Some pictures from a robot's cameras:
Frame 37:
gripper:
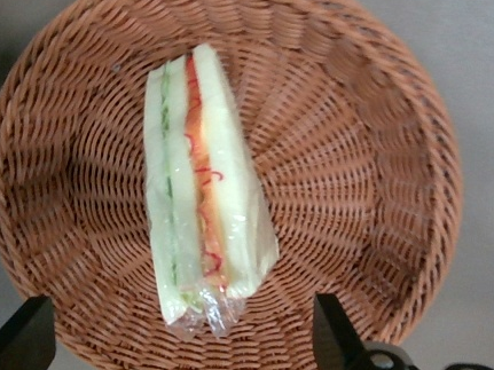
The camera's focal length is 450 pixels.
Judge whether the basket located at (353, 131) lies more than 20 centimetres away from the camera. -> Yep
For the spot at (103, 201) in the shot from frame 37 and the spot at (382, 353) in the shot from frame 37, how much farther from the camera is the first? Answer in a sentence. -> The distance from the camera to the spot at (103, 201) in the shot from frame 37 exceeds that to the spot at (382, 353) in the shot from frame 37 by 20.1 centimetres.
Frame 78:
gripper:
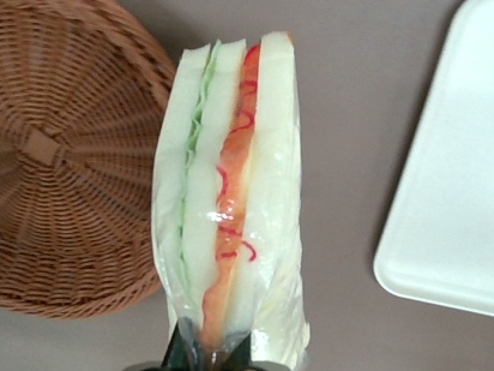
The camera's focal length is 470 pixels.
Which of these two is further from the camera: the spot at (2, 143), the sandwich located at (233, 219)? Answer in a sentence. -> Between the spot at (2, 143) and the sandwich located at (233, 219), the one lying at greater depth is the spot at (2, 143).
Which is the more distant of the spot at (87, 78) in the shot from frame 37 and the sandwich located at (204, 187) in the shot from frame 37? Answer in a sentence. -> Of the pair the spot at (87, 78) in the shot from frame 37 and the sandwich located at (204, 187) in the shot from frame 37, the one farther out is the spot at (87, 78) in the shot from frame 37.
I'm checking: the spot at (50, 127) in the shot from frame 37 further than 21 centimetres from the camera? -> Yep
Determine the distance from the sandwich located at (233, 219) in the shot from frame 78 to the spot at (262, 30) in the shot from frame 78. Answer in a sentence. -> In the real scene, the sandwich located at (233, 219) in the shot from frame 78 and the spot at (262, 30) in the shot from frame 78 are separated by 25.5 centimetres, point to point.
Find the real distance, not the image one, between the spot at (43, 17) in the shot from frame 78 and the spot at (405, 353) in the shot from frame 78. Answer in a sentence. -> A string stretched from the spot at (43, 17) in the shot from frame 78 to the spot at (405, 353) in the shot from frame 78 would measure 43.8 centimetres.
